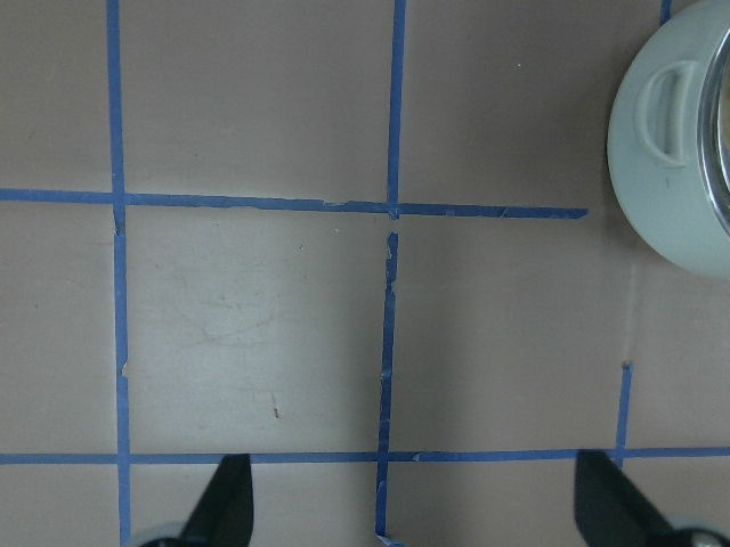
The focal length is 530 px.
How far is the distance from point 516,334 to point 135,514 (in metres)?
0.404

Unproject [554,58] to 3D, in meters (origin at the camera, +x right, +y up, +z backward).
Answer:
(0.168, 0.195, -0.479)

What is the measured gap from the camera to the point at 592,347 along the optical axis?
52.0 cm

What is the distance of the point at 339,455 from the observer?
0.511 meters

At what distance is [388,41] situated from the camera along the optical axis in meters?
0.465

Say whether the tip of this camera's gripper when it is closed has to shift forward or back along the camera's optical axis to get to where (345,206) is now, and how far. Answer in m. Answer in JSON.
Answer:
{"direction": "forward", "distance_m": 0.320}

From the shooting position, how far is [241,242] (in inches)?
18.77

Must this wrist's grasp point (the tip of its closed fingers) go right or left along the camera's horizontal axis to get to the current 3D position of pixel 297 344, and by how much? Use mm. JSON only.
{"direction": "left", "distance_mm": 80}

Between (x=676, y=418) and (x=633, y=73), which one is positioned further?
(x=676, y=418)

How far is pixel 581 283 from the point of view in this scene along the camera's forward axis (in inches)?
20.10

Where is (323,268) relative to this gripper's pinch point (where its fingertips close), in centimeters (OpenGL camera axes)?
(-5.5, 6.2, -32.5)

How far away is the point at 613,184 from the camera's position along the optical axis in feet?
1.537

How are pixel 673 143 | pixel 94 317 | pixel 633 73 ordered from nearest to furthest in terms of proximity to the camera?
pixel 673 143 → pixel 633 73 → pixel 94 317

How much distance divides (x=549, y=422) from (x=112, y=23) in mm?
542

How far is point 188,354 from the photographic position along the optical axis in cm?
48.7

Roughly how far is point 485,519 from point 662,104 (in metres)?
0.415

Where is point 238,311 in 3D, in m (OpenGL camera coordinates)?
(-0.120, -0.036, -0.485)

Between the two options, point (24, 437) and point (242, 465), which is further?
point (24, 437)

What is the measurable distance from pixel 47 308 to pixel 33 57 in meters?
0.215

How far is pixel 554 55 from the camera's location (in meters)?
0.479

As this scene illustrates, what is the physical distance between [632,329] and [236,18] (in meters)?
0.469

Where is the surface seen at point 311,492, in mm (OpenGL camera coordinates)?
(-57, -216, -515)

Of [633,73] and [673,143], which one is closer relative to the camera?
[673,143]

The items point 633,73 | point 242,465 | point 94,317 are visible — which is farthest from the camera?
point 94,317

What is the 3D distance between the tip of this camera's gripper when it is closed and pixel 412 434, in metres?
0.371

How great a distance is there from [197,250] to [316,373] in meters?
0.158

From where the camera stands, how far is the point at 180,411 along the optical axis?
0.493 m
